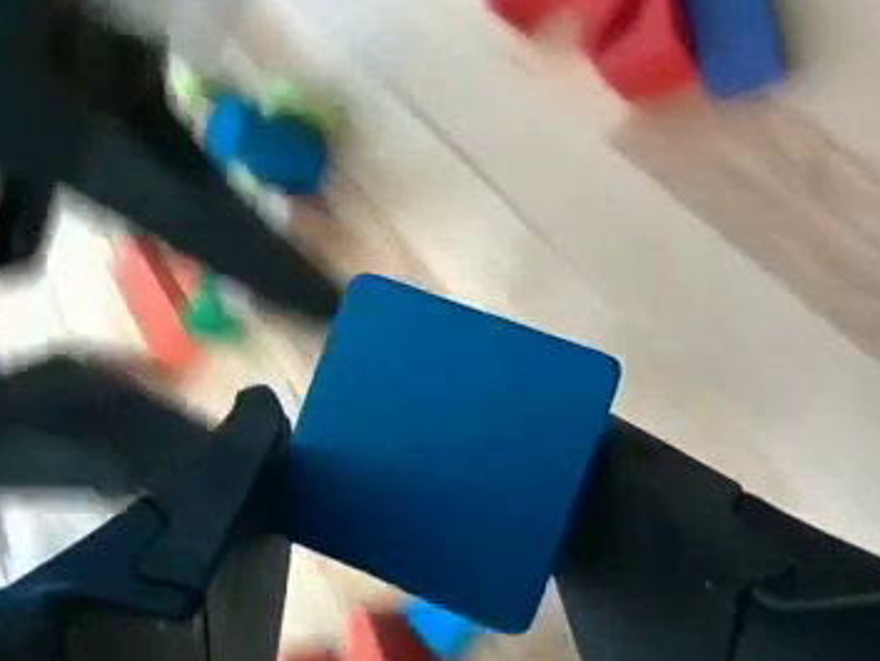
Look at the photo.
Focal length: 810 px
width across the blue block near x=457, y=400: 2.9 cm
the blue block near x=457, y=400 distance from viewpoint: 8.2 cm
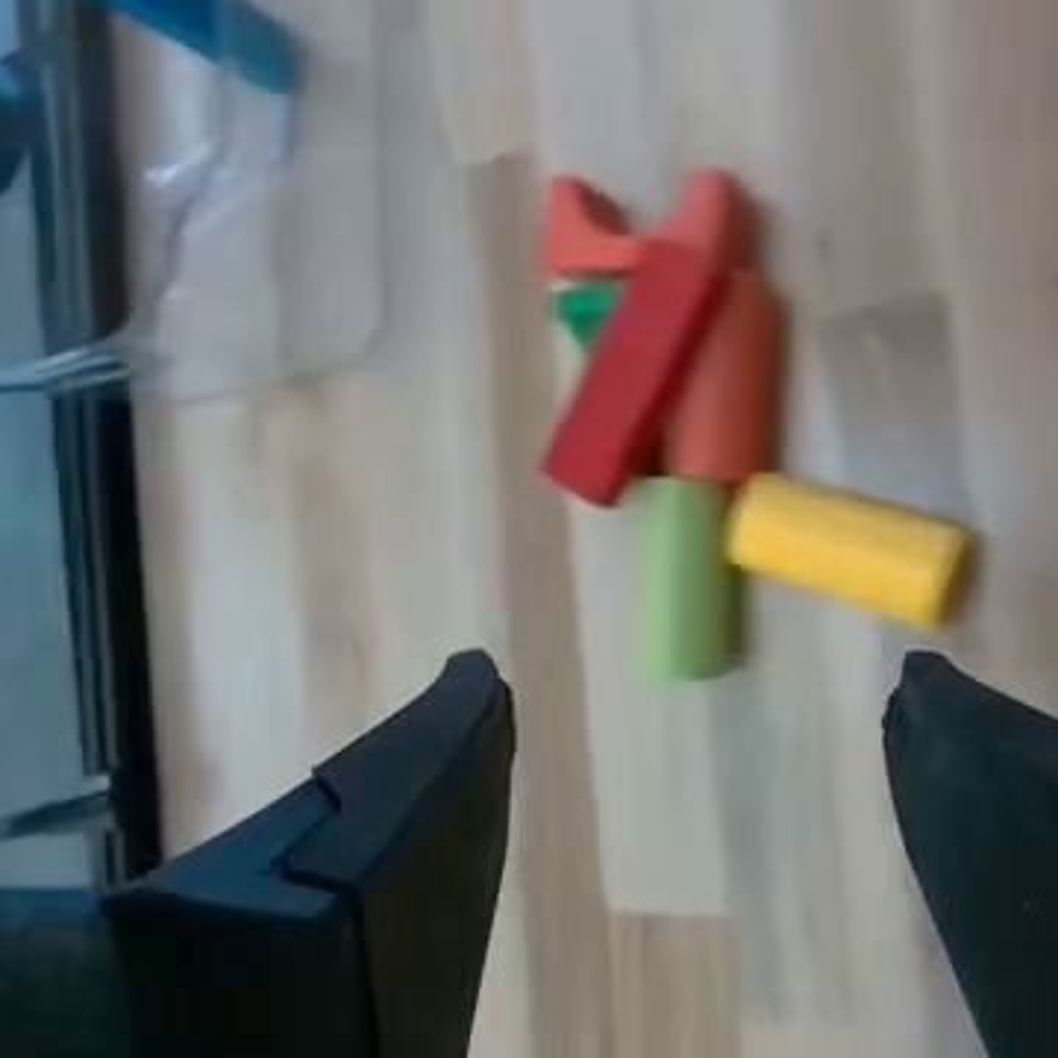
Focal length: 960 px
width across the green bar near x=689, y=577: 2.9 cm
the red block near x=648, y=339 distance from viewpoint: 26.8 cm
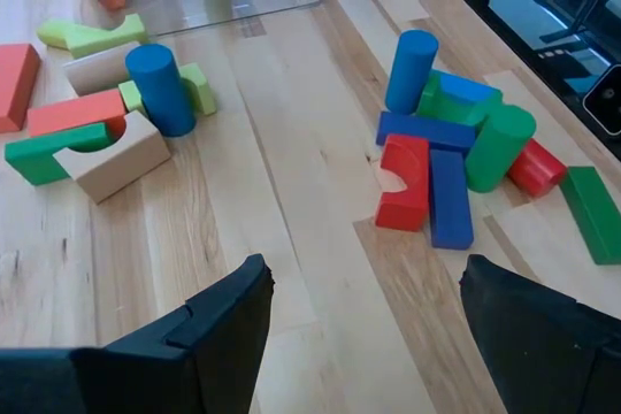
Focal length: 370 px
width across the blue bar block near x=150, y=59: 2.8 cm
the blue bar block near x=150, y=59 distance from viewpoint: 24.4 cm
